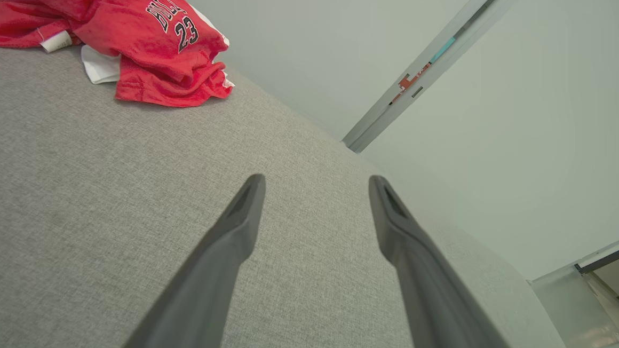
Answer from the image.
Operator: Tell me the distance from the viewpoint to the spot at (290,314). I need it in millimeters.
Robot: 205 millimeters.
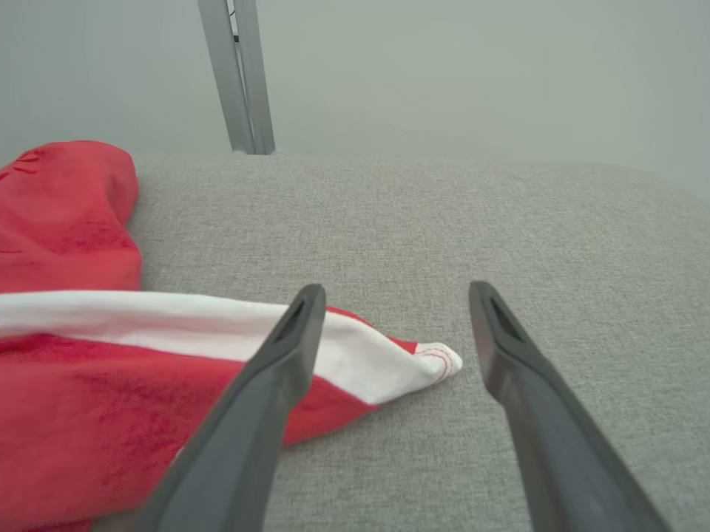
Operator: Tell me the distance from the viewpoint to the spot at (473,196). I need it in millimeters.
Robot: 292 millimeters.
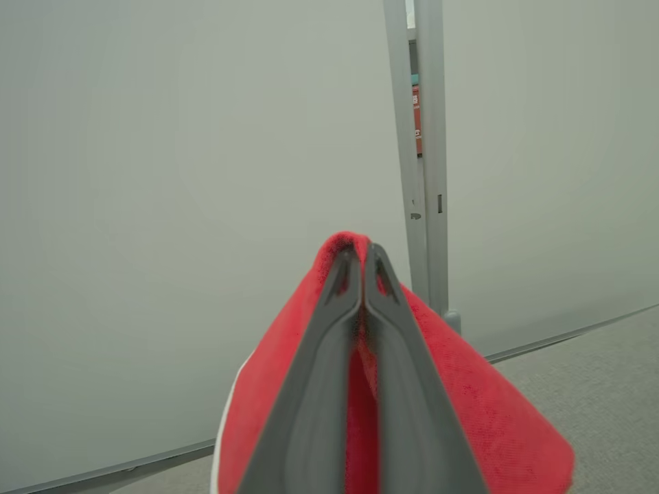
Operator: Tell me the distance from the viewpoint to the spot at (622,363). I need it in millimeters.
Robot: 386 millimeters.
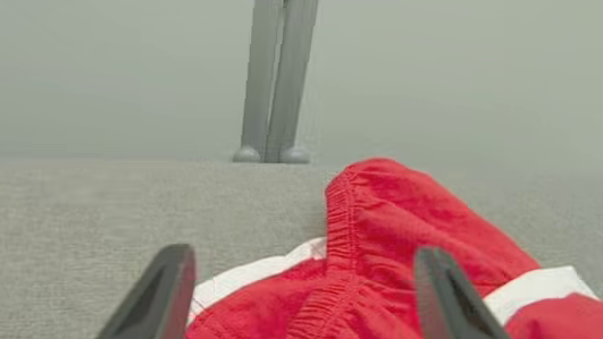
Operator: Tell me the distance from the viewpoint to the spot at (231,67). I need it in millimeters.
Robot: 706 millimeters.
